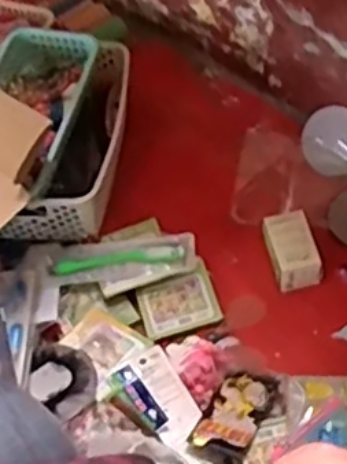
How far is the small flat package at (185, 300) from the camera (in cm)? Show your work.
Edge pixels: (140, 314), (214, 289)
Physical size ≈ 9.4 cm
Apparent size = sqrt((214 - 140)^2 + (314 - 289)^2) = 78 px
Focal length ≈ 770 px
Depth = focal length * physical size / apparent size = 770 * 9.4 / 78 = 92.8 cm
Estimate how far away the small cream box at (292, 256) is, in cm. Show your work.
Edge pixels: (282, 213), (305, 288)
Physical size ≈ 9.6 cm
Apparent size = sqrt((305 - 282)^2 + (288 - 213)^2) = 78 px
Depth = focal length * physical size / apparent size = 770 * 9.6 / 78 = 94.8 cm
